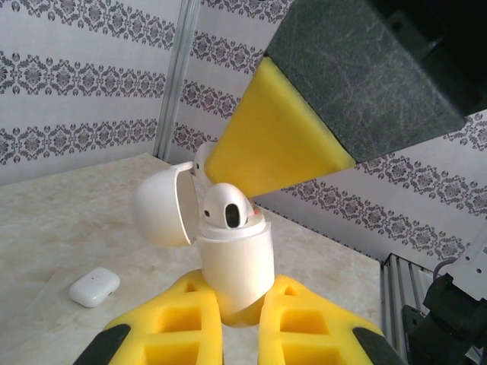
Which one is the better candidate to be covered up by placing the other over it, the closed white rounded-square case at column 95, row 286 or the seated earbud at column 229, row 209?
the seated earbud
Would a computed width ratio of the seated earbud at column 229, row 209 over the closed white rounded-square case at column 95, row 286 above one be a mistake?
yes
If the image were mistakenly rotated a full 360 degrees, which side of centre would the white domed lid land on, right or left?
left
In a list sorted by increasing x-coordinate, would an object exactly at the image centre come before or after the white domed lid?
after
